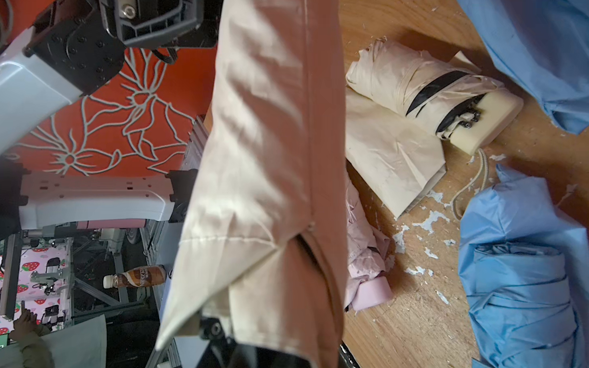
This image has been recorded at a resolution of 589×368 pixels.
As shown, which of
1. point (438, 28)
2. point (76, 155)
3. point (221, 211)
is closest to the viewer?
point (221, 211)

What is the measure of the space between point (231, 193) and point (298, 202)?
0.020 metres

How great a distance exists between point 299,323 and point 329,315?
12mm

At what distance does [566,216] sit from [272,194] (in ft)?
0.806

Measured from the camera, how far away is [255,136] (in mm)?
86

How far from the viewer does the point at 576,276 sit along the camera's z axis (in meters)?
0.218

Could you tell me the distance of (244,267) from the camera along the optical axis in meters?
0.071

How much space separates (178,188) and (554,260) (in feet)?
1.449

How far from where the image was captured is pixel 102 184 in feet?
1.210

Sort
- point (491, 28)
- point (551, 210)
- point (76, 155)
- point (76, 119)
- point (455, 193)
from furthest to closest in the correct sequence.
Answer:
1. point (76, 155)
2. point (76, 119)
3. point (455, 193)
4. point (491, 28)
5. point (551, 210)

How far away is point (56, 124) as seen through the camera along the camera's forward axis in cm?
56.5

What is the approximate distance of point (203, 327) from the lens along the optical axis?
0.073m

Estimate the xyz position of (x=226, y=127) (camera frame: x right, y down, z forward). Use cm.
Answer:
(-2.4, -1.8, 9.2)

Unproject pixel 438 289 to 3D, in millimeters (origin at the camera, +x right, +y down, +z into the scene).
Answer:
(146, 102, 292)

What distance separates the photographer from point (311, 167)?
8.8 centimetres

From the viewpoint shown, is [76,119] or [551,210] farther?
[76,119]

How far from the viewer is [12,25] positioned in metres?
0.438

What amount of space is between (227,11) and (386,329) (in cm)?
33.9

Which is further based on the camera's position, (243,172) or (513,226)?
(513,226)

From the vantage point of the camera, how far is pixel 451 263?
28.5 cm

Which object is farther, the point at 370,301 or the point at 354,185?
the point at 354,185

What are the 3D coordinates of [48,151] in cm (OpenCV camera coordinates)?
(-58.2, -7.2, 58.5)

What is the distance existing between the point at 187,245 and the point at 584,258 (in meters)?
0.280
